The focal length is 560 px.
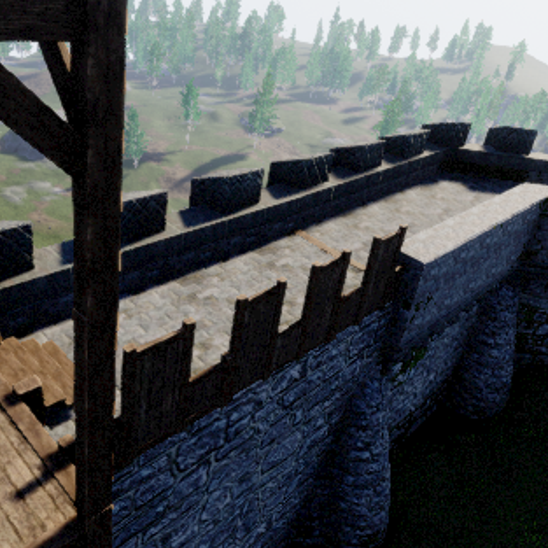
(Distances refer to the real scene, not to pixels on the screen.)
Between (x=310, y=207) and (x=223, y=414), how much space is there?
24.1ft

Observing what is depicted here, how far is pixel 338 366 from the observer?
43.6ft

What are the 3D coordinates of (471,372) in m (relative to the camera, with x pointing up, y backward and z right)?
(-3.54, -21.11, 7.32)

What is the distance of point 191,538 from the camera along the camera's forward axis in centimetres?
1168

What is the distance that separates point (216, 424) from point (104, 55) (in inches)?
300

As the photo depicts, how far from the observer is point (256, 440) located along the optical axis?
466 inches

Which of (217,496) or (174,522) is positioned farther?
(217,496)

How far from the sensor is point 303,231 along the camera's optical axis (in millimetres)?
15646

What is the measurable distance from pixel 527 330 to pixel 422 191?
7081mm

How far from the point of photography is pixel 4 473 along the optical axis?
725 cm

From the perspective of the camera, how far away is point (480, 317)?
20578mm

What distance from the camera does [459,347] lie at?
2068cm

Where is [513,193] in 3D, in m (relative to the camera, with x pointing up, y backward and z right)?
(2.67, -18.07, 7.79)

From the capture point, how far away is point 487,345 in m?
20.7

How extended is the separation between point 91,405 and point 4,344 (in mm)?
4641

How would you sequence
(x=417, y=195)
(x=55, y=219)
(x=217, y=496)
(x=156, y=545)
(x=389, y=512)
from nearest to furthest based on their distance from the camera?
(x=156, y=545) < (x=217, y=496) < (x=389, y=512) < (x=417, y=195) < (x=55, y=219)

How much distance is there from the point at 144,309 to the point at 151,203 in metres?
2.20

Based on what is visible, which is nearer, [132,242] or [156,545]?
[156,545]

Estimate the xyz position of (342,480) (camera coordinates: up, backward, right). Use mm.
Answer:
(-5456, -15502, 1835)

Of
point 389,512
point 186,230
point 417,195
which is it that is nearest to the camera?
point 186,230

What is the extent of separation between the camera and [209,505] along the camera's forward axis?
38.0ft

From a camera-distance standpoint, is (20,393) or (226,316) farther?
(226,316)

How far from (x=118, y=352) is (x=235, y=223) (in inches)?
182
